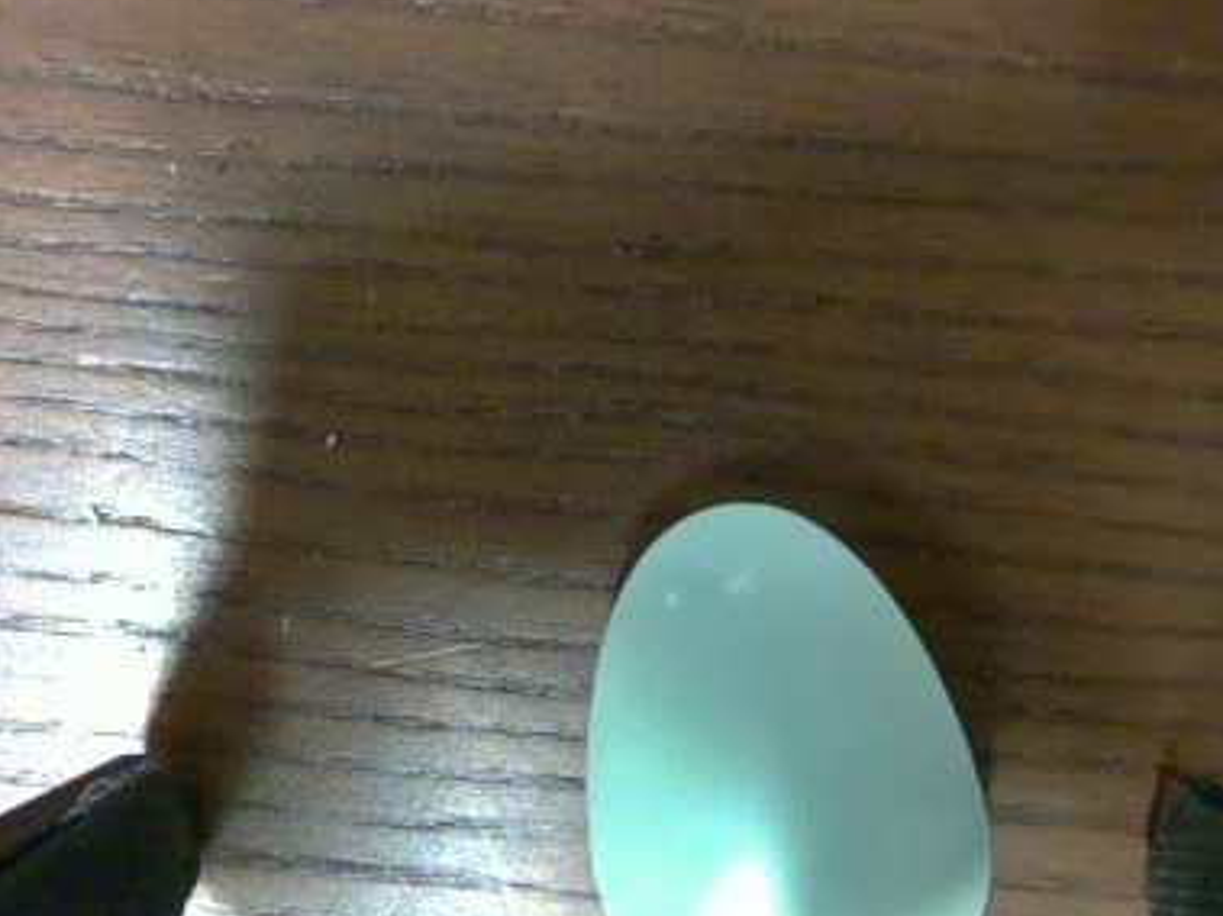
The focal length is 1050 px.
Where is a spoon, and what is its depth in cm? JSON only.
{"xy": [785, 798], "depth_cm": 8.7}
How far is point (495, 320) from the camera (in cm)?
8.5
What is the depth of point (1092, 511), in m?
0.089
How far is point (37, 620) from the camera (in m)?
0.093
